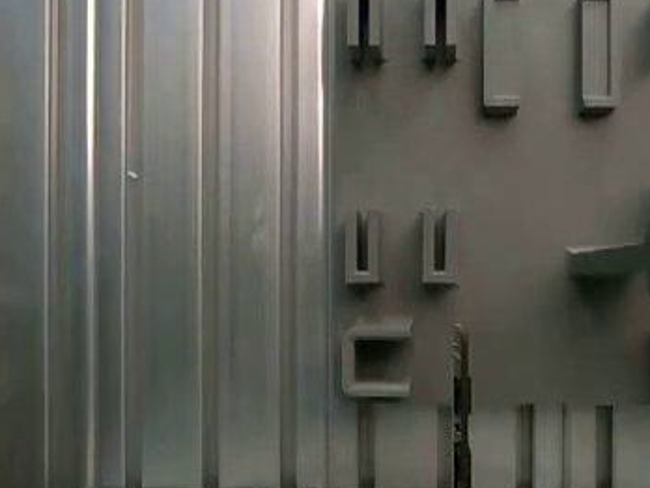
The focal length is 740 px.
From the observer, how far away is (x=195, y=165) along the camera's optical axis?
0.383m

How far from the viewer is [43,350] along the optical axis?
389 millimetres

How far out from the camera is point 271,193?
0.377 meters

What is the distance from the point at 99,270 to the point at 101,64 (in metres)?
0.104

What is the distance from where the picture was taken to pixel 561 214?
35.2cm

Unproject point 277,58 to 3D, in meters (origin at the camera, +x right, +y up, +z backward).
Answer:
(-0.023, 0.092, -0.380)

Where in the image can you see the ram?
(462, 408)

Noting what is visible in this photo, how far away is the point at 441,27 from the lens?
0.347 metres

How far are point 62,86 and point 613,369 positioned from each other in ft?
1.015

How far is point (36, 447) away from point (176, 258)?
119mm

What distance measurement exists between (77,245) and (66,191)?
0.028 meters

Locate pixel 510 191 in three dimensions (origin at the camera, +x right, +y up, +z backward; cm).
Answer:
(9.1, 2.5, -35.6)

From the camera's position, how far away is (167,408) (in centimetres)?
37.9

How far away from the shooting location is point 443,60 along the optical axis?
0.361 metres

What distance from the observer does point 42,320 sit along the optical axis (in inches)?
15.34

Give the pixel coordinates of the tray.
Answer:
(565, 163)

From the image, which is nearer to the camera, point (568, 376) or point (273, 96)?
point (568, 376)

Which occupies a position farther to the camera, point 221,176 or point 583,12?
point 221,176

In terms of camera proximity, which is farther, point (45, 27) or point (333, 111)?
point (45, 27)
